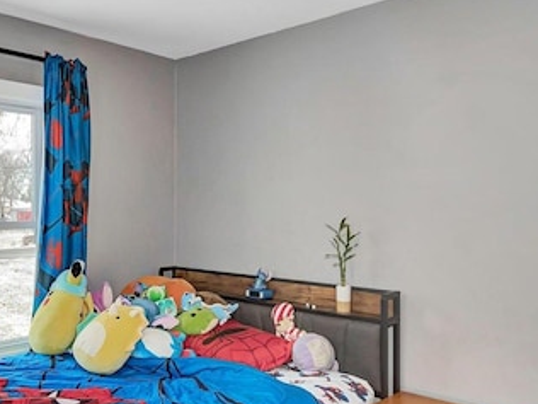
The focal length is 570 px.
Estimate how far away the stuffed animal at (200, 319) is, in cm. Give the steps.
Opposite edges: (177, 326), (218, 319)
True size ≈ 22.9 cm
Size in pixels = sqrt((218 - 177)^2 + (326 - 319)^2) = 42 px
Depth = focal length * true size / size in pixels = 570 * 22.9 / 42 = 310.8 cm
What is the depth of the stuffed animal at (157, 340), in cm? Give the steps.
Opposite edges: (136, 342), (183, 342)
True size ≈ 23.2 cm
Size in pixels = 183 - 136 = 47 px
Depth = focal length * true size / size in pixels = 570 * 23.2 / 47 = 281.4 cm
